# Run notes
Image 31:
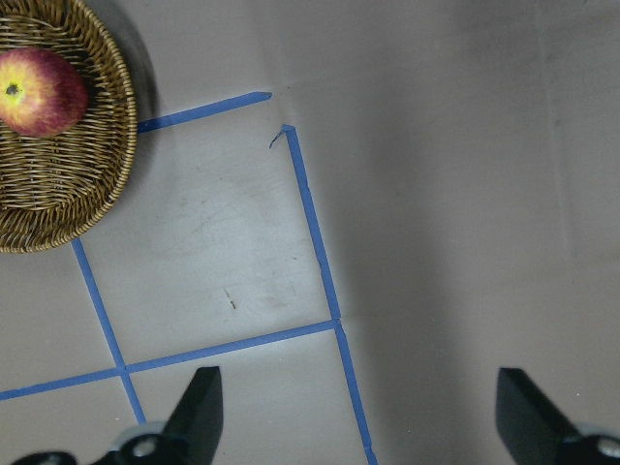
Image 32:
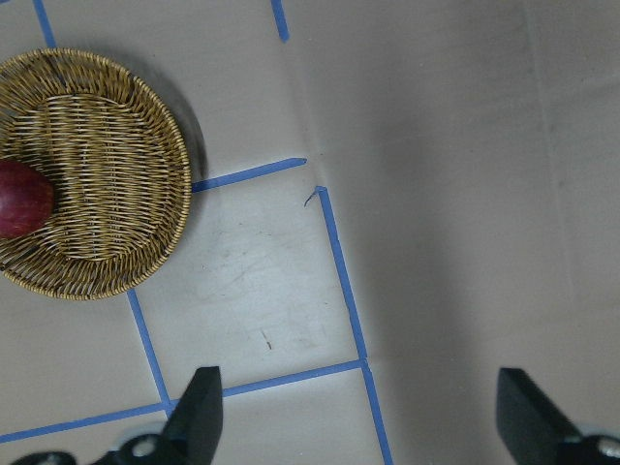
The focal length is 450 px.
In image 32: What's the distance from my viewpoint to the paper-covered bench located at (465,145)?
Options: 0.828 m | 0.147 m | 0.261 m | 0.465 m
0.465 m
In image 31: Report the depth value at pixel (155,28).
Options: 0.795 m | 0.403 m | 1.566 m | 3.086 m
0.403 m
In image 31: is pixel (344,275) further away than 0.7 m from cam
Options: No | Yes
No
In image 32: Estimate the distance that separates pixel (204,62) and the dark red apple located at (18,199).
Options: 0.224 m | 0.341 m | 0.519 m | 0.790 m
0.224 m
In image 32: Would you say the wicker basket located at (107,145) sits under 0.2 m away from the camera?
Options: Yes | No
No
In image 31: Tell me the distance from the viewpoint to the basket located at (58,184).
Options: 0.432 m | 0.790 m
0.432 m
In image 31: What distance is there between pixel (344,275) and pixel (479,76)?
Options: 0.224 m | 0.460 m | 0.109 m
0.224 m
